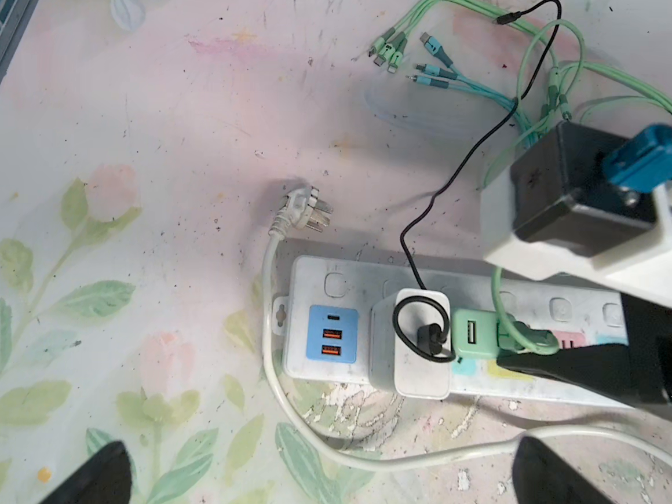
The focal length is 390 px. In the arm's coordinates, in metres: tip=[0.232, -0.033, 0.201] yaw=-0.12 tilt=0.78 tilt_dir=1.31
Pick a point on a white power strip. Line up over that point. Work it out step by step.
White power strip: pixel (335, 294)
Spot straight below the gripper: (279, 397)
Gap right in the picture ≈ 0.037 m
Gap up in the picture ≈ 0.064 m
Picture right, in the arm's axes = (cos(yaw), sin(yaw)) = (cos(-0.12), sin(-0.12)) = (0.993, -0.120)
Picture up, in the arm's axes = (-sin(yaw), cos(yaw)) = (0.120, 0.993)
Move = gap right * picture right + gap up * picture up = 0.037 * (0.993, -0.120) + 0.064 * (0.120, 0.993) = (0.044, 0.059) m
Goal = tip + move = (0.232, -0.033) + (0.044, 0.059) = (0.276, 0.026) m
Length of the move = sqrt(0.044^2 + 0.059^2) = 0.074 m
Lined up before the move (within 0.02 m)? 0.074 >= 0.02, so no
